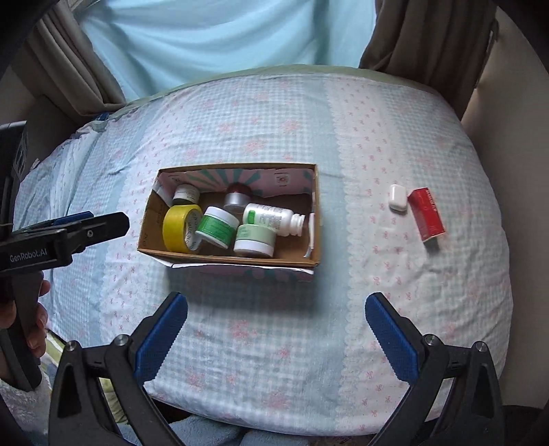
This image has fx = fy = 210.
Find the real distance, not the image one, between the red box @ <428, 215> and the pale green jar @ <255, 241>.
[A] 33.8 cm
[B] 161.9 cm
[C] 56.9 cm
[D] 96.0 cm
[A] 33.8 cm
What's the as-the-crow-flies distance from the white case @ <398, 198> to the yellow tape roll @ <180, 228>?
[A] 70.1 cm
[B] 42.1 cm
[B] 42.1 cm
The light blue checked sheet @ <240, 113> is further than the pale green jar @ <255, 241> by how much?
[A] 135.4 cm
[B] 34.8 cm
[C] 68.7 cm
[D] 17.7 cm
[D] 17.7 cm
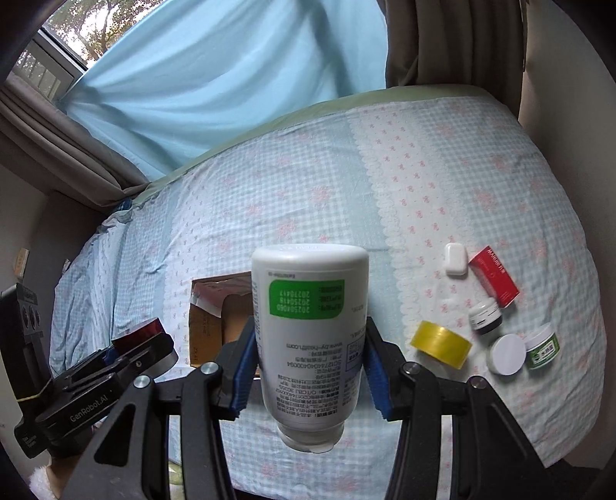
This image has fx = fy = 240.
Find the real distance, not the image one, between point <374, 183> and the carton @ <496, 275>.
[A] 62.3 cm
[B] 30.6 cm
[B] 30.6 cm
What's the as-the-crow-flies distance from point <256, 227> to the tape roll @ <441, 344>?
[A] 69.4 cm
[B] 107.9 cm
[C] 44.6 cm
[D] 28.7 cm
[C] 44.6 cm
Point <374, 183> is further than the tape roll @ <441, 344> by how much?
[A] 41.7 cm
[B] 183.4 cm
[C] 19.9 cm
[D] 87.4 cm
[C] 19.9 cm
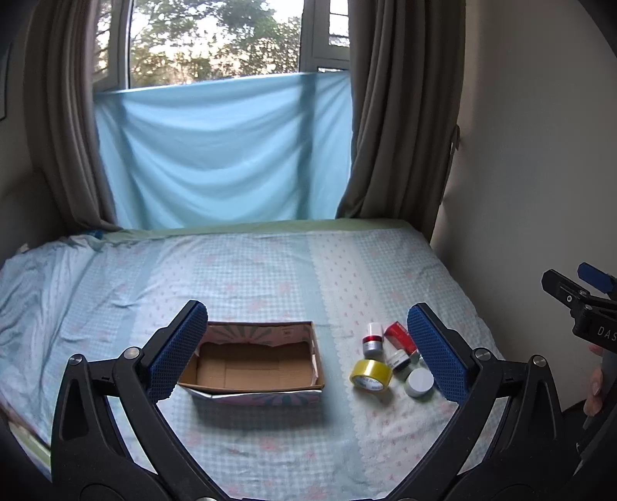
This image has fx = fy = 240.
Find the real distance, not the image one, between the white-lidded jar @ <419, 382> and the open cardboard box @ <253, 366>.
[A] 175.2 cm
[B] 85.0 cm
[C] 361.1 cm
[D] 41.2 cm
[D] 41.2 cm
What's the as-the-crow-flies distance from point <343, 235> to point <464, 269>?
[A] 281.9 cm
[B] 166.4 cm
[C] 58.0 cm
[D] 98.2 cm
[C] 58.0 cm
